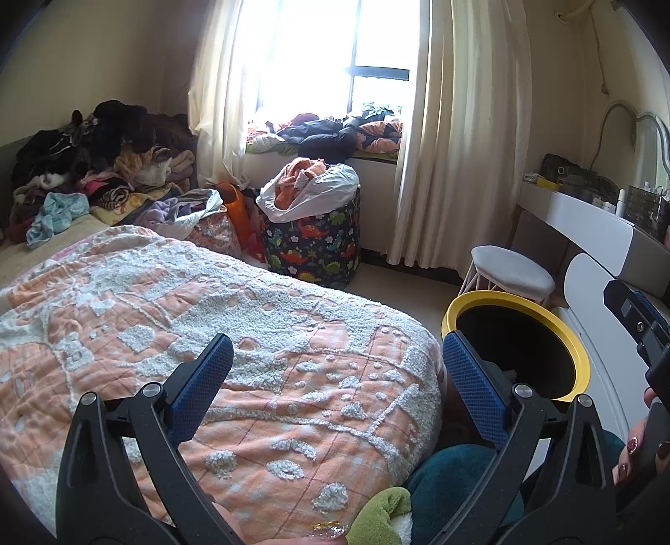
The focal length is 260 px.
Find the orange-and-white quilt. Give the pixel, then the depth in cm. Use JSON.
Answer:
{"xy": [251, 335], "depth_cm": 29.9}

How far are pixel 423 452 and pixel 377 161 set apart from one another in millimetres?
1375

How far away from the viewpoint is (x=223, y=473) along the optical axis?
137 mm

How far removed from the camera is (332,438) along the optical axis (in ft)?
0.62

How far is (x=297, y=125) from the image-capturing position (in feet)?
5.12

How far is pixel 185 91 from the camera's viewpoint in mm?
1548

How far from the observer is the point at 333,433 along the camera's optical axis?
195 mm

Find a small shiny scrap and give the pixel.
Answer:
(326, 525)

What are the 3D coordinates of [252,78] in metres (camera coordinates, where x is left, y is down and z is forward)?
(0.544, -1.244, 1.306)

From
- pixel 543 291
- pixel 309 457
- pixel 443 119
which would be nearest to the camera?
pixel 309 457

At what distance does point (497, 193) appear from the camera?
1050 mm

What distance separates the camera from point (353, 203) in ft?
3.94

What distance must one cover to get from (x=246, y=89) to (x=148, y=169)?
0.80m

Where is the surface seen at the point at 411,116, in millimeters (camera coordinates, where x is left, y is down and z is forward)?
(-365, -710, 1031)

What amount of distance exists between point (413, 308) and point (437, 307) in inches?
5.45

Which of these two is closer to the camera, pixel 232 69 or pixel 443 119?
pixel 443 119

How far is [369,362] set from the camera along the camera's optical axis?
284 millimetres

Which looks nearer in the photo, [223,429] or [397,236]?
[223,429]

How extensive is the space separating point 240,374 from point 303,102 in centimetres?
233.3
